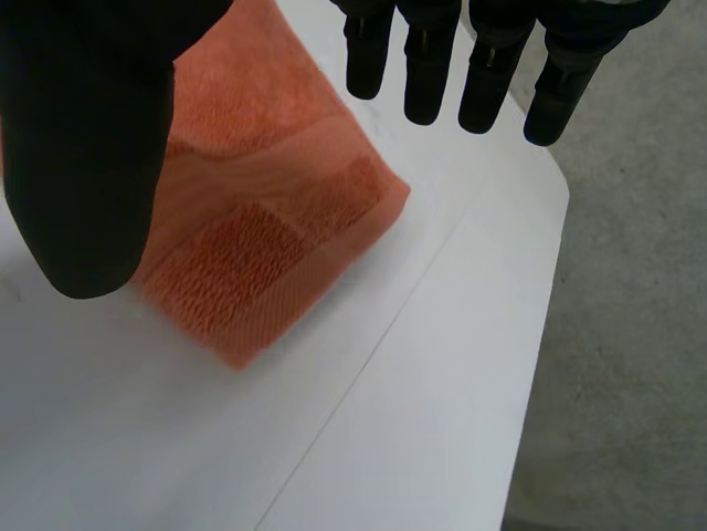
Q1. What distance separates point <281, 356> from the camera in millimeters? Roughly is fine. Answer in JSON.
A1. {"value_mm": 196}

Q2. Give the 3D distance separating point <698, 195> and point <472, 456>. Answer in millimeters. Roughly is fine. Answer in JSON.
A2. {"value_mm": 568}

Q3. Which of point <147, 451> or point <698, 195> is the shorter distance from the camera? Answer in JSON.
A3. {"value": "point <147, 451>"}

